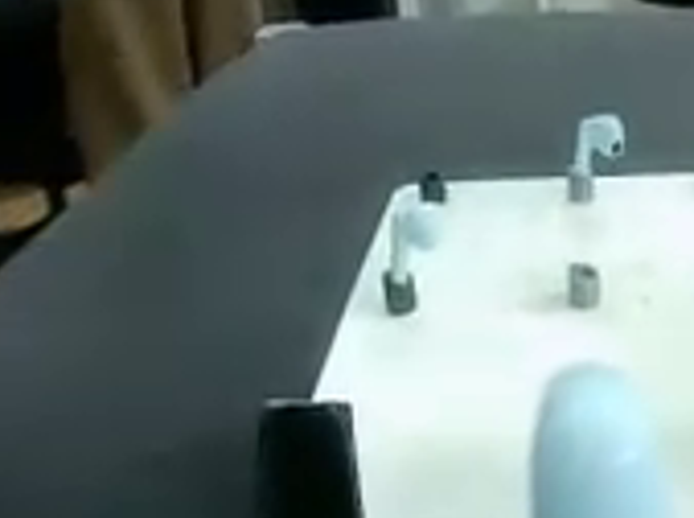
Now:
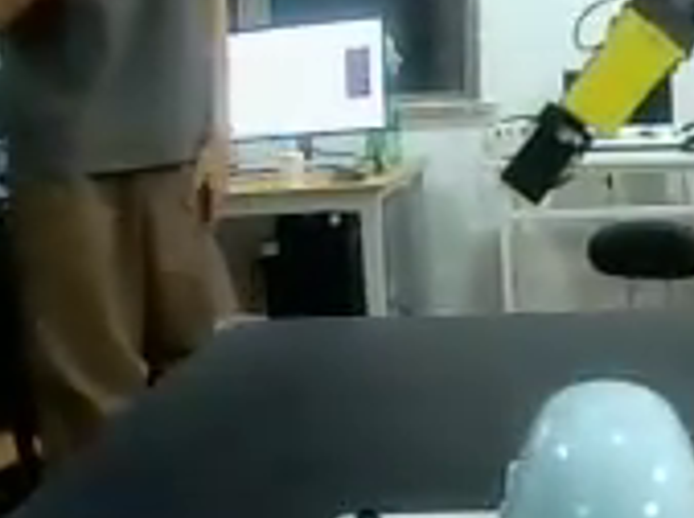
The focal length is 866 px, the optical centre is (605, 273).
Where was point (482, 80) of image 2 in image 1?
out of view
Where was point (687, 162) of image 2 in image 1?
out of view
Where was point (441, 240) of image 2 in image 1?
out of view
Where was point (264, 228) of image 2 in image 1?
out of view
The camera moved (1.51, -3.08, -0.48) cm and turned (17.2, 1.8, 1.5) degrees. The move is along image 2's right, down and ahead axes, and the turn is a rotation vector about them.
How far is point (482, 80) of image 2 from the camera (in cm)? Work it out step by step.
Same point in image 1: out of view, so can't triangulate
Estimated depth ~ 272.1 cm
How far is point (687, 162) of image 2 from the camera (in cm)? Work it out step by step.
Same point in image 1: out of view, so can't triangulate
Estimated depth ~ 219.6 cm
